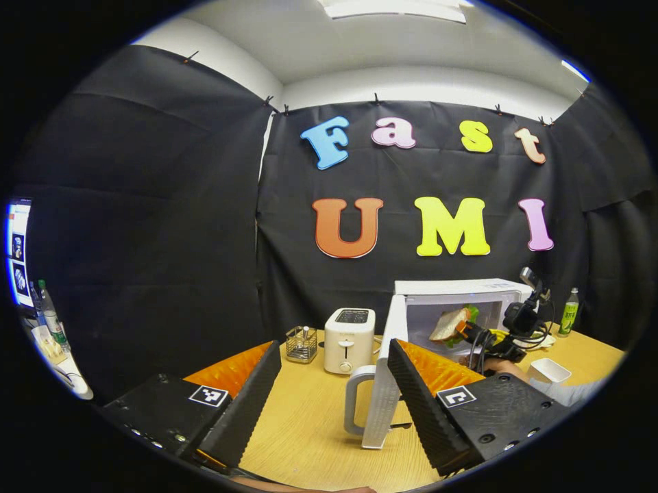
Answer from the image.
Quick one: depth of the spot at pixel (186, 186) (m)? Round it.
about 0.66 metres
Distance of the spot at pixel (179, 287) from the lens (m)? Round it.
about 0.64 metres
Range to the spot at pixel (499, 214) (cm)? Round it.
about 76 centimetres
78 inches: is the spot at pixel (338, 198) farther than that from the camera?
nope
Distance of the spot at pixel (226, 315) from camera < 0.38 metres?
nope
